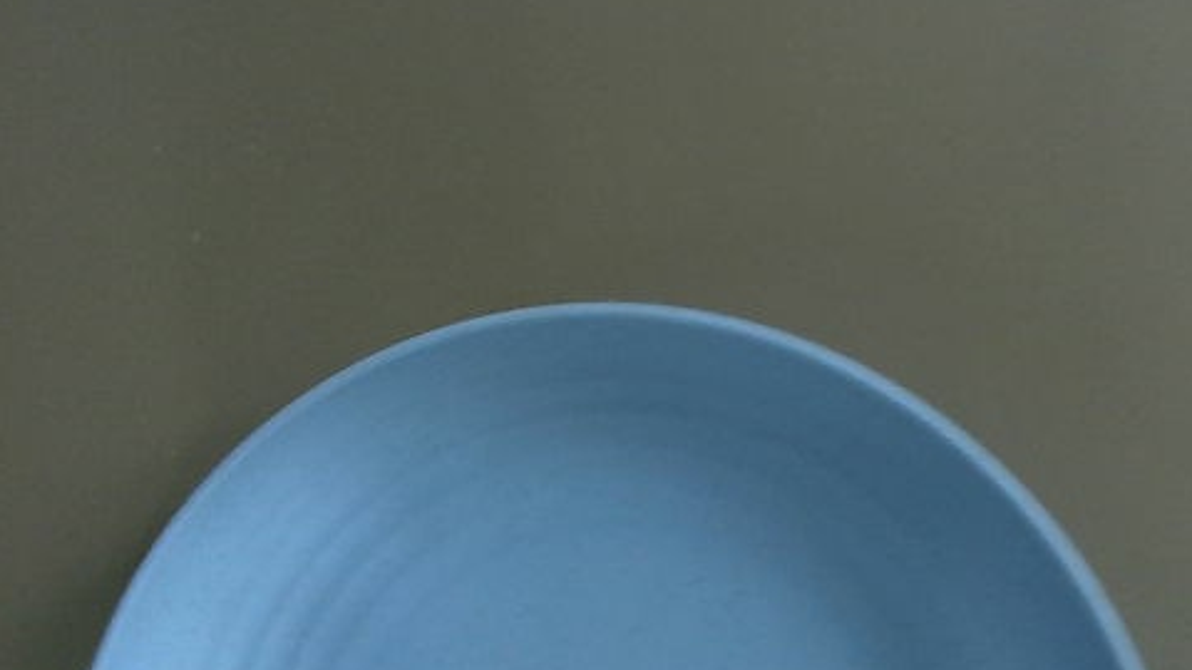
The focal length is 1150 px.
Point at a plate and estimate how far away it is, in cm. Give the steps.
Position in the image: (582, 591)
Opposite edges: (117, 612), (1113, 612)
Apparent span = 1113 - 117 = 996 px
True span ~ 19.5 cm
Distance = focal length * true span / apparent span = 1150 * 19.5 / 996 = 22.5 cm
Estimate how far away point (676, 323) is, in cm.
22.2
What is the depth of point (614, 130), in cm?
25.2
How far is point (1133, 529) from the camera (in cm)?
23.3
